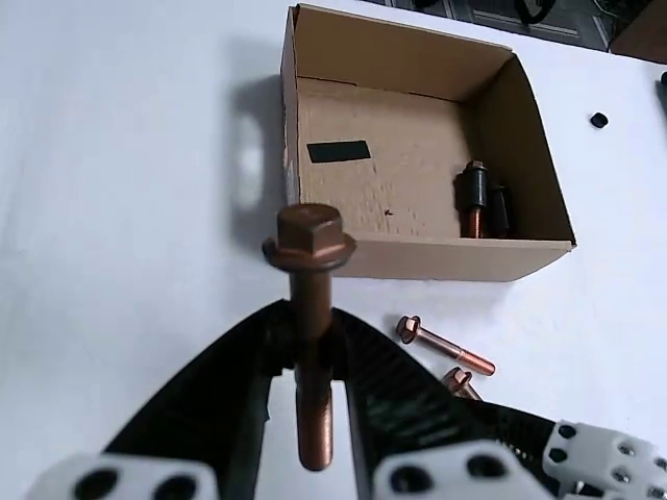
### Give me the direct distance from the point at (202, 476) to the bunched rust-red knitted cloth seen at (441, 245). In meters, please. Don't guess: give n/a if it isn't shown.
n/a

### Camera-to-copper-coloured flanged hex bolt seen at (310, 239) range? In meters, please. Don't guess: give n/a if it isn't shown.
0.098

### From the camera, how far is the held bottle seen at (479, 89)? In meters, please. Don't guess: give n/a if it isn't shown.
n/a

